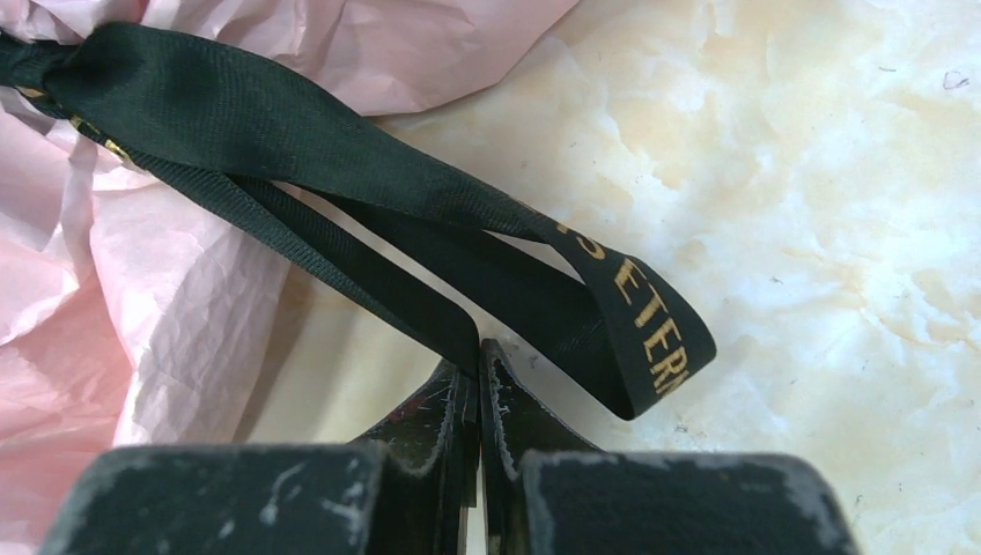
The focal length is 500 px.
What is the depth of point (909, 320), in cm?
13.9
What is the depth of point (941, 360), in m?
0.137
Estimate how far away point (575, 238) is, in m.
0.117
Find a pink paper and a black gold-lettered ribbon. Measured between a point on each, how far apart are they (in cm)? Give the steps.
Pink paper: pixel (141, 286), depth ≈ 10.3 cm
Black gold-lettered ribbon: pixel (222, 121), depth ≈ 9.8 cm
Offset in the image plane ≈ 3.8 cm
Depth offset = 10.3 - 9.8 = 0.5 cm
Distance = √(offset in the image plane² + depth offset²) = √(3.8² + 0.5²) = 3.8 cm
